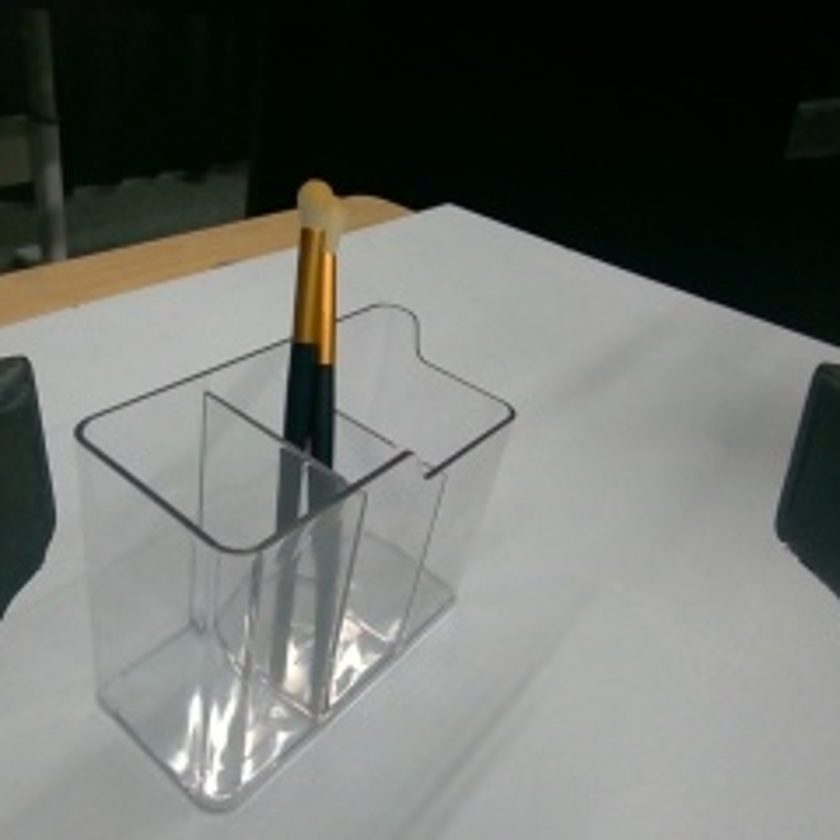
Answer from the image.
breadth of the organizer: 15 cm
